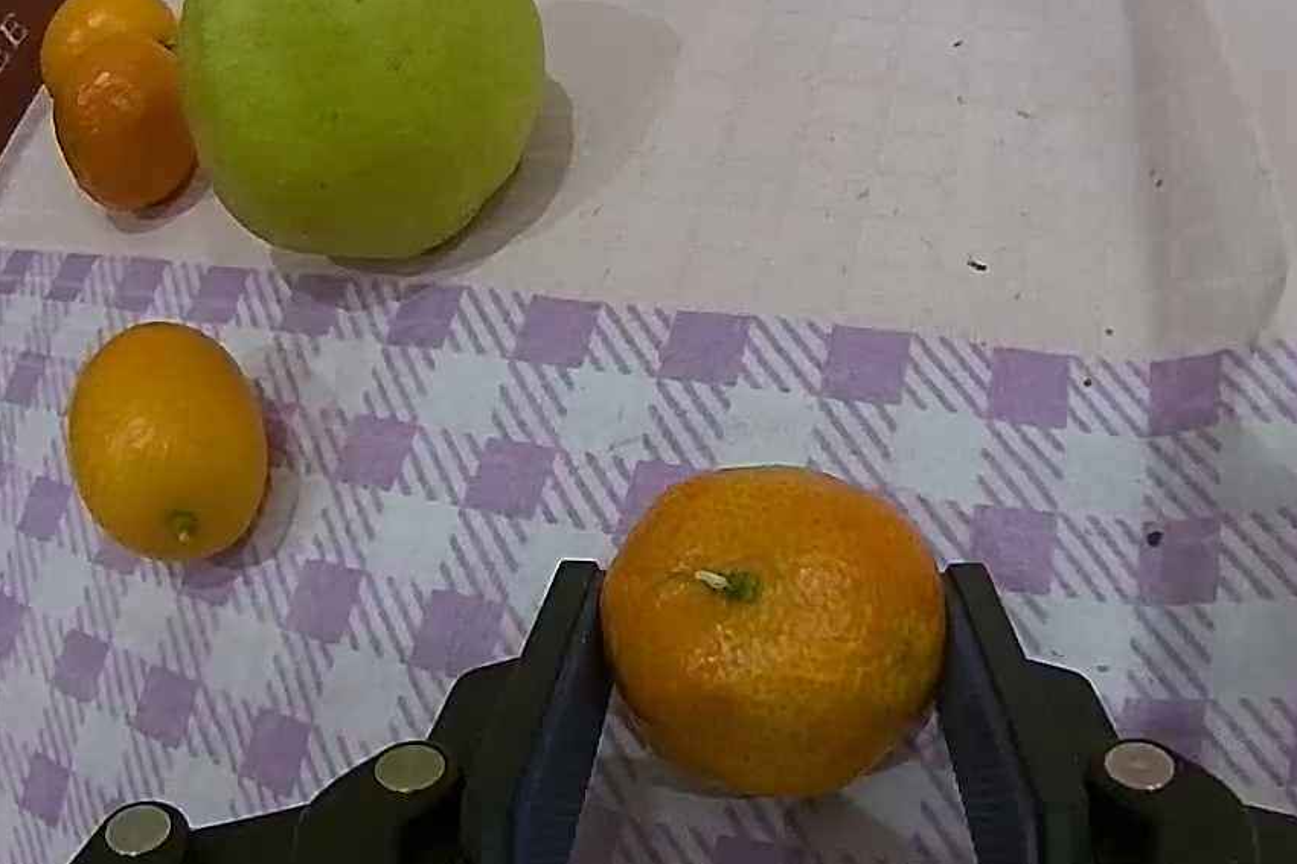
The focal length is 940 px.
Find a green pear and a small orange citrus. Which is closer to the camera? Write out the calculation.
Green pear: pixel (363, 46), depth ≈ 12.2 cm
Small orange citrus: pixel (770, 604), depth ≈ 10.0 cm
Depths: 10.0 < 12.2
Closer to the camera: small orange citrus
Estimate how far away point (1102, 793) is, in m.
0.073
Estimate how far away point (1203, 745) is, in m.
0.104
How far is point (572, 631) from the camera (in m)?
0.100
